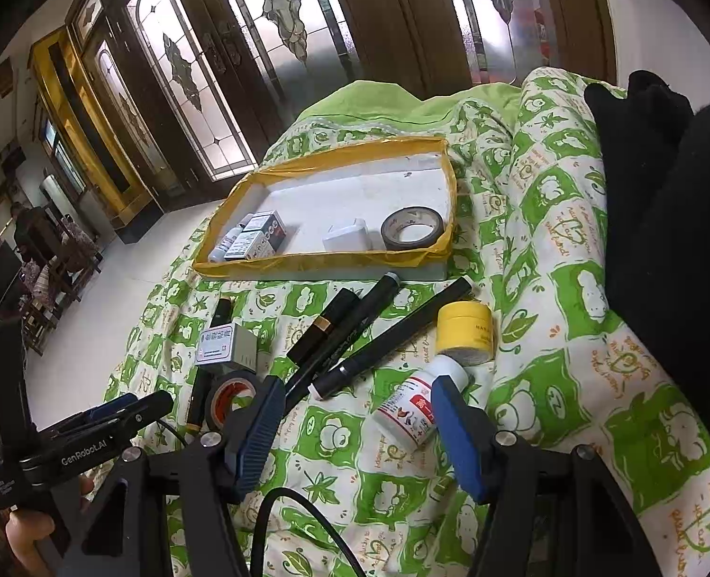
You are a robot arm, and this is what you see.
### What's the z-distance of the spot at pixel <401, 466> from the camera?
15.4 centimeters

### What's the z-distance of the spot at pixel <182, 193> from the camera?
204.6 centimeters

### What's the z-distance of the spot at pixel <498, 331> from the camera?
18.6 centimeters

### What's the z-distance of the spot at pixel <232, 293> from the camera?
30.8 centimeters

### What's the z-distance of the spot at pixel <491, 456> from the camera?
6.5 centimeters

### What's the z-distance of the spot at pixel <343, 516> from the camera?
13.8 centimeters

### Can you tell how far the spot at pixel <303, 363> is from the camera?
21.6 centimeters

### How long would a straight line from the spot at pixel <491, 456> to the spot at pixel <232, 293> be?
30.3 centimeters

